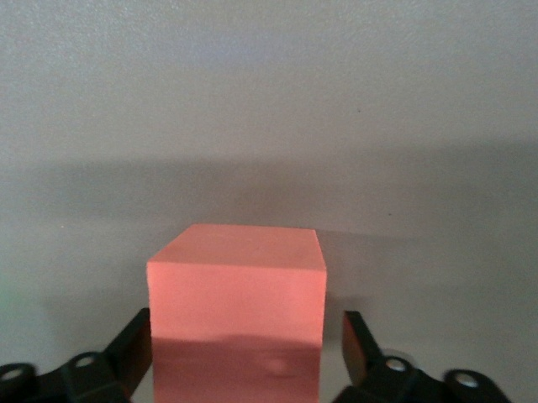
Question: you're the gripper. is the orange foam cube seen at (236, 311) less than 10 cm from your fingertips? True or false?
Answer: true

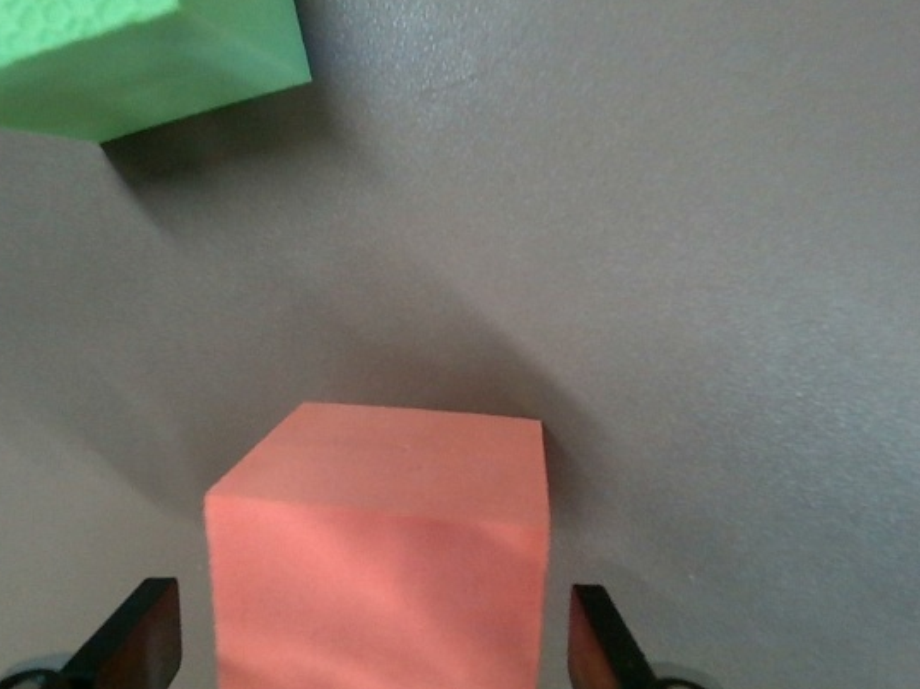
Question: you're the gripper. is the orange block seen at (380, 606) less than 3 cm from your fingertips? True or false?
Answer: false

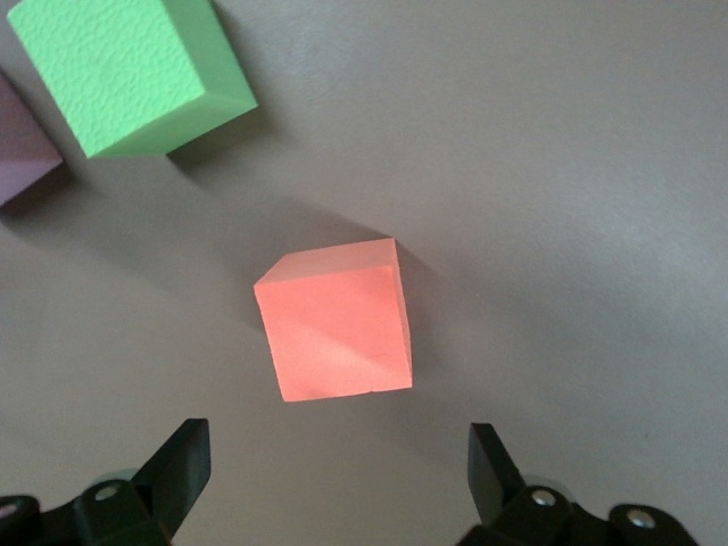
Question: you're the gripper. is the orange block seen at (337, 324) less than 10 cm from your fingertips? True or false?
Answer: true

